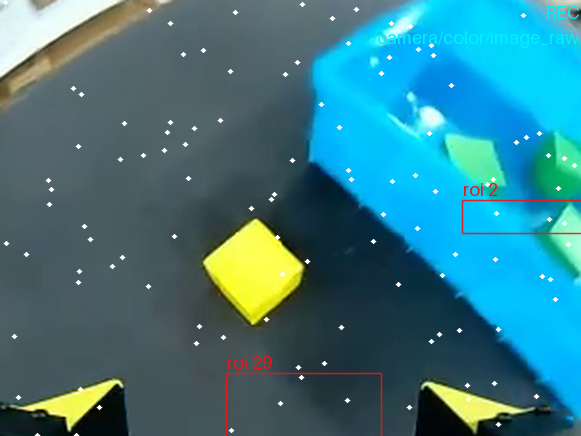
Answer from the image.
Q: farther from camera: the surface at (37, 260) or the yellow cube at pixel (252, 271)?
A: the surface at (37, 260)
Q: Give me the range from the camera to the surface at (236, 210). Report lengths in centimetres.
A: 21.1 cm
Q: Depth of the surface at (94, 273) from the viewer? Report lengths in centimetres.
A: 19.0 cm
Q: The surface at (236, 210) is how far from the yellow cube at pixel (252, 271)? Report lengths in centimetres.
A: 5.4 cm
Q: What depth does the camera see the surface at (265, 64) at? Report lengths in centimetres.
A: 26.0 cm
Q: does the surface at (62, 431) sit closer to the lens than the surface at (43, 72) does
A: yes
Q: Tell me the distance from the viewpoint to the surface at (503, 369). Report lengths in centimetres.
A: 18.0 cm
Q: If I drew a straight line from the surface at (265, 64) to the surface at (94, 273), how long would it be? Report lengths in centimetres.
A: 17.2 cm
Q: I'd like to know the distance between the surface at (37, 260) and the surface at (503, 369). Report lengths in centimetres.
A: 25.8 cm
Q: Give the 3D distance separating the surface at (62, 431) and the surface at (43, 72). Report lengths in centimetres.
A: 148.8 cm
